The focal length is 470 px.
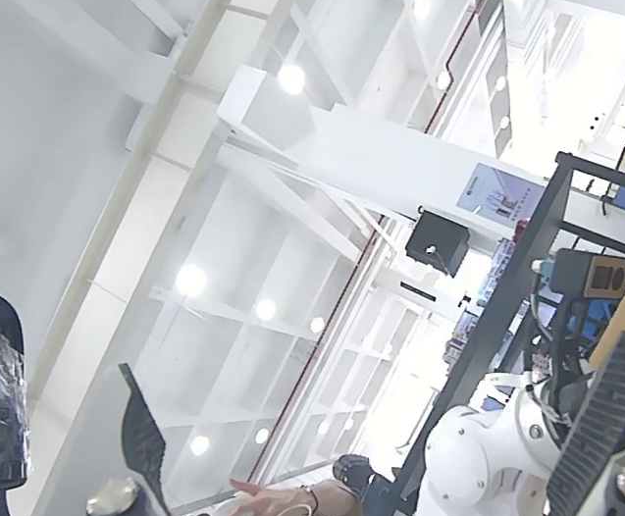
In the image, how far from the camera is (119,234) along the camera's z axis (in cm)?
425.3

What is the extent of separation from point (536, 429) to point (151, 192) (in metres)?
4.196

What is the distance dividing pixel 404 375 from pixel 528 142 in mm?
3342

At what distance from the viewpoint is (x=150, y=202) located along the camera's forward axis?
4.183 m

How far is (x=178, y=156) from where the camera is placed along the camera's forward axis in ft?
13.622

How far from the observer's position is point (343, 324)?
19.769 ft

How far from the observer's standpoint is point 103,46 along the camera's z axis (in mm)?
3889

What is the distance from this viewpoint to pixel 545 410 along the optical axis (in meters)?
0.314

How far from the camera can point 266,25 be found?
3.874 m

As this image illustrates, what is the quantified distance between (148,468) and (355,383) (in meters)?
6.335

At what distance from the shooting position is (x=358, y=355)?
6.154m

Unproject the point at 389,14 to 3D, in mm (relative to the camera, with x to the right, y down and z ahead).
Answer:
(768, -2471, 5062)

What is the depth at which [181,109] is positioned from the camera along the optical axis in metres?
4.210

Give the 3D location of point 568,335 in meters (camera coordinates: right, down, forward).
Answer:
(0.191, 0.060, 0.330)

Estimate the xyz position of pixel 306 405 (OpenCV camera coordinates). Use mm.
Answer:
(-114, 1928, 5913)
